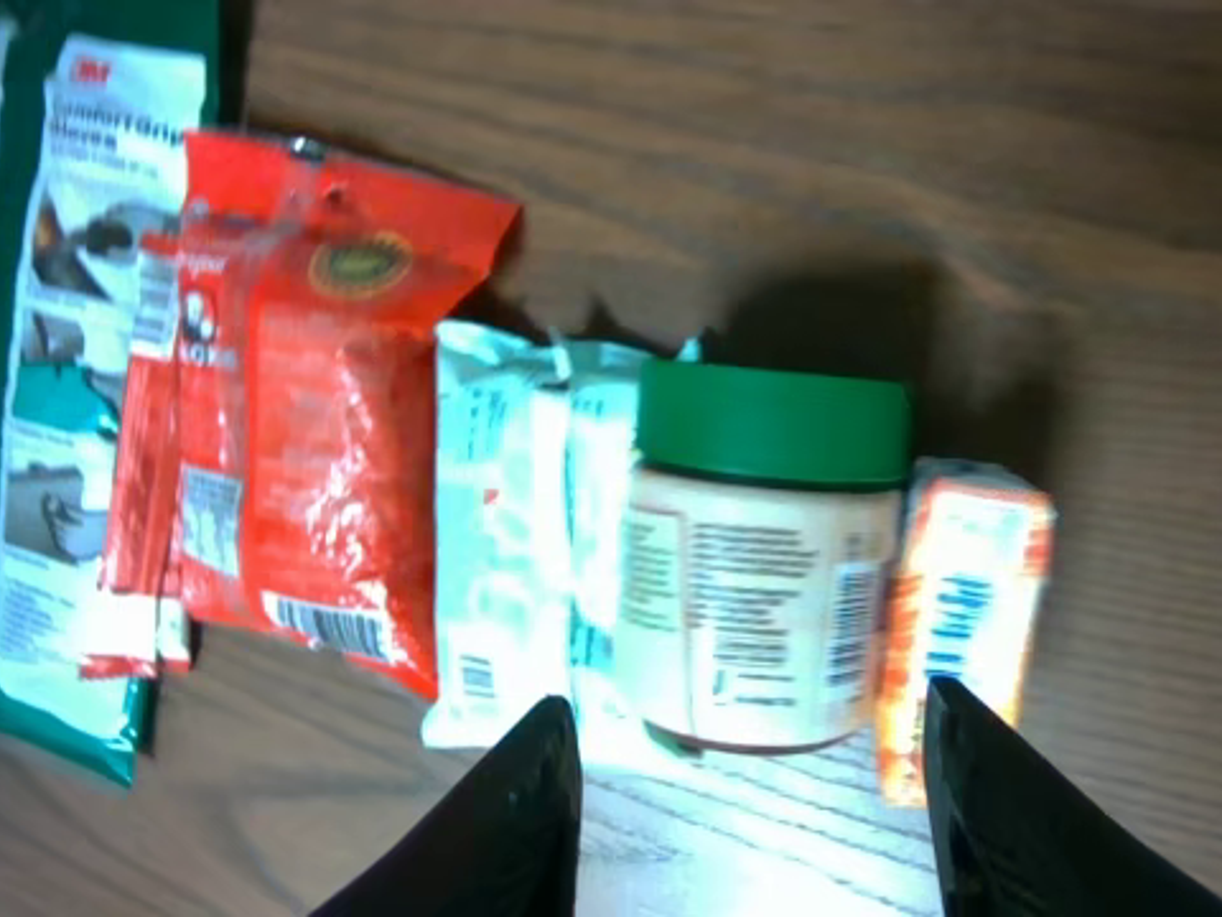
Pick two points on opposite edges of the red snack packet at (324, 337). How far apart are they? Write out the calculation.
Physical size ≈ 14.8 cm
Edge pixels: (276, 630), (354, 158)
Size in pixels = √((354 − 276)² + (630 − 158)²) = 478 px
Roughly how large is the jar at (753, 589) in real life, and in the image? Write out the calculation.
Physical size ≈ 7.9 cm
Edge pixels: (734, 750), (780, 373)
Size in pixels = √((780 − 734)² + (750 − 373)²) = 380 px
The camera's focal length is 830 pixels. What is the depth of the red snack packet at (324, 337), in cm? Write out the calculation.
Depth = focal length × physical size / size in pixels = 830 × 14.8 / 478 = 25.7 cm
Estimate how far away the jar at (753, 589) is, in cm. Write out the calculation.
Depth = focal length × physical size / size in pixels = 830 × 7.9 / 380 = 17.3 cm
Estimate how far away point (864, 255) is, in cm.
22.7
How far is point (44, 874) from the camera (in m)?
0.330
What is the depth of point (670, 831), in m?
0.255
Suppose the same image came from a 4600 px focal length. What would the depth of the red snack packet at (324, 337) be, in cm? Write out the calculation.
Depth = focal length × physical size / size in pixels = 4600 × 14.8 / 478 = 142.4 cm
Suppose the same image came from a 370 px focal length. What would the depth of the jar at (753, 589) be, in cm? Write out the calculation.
Depth = focal length × physical size / size in pixels = 370 × 7.9 / 380 = 7.7 cm
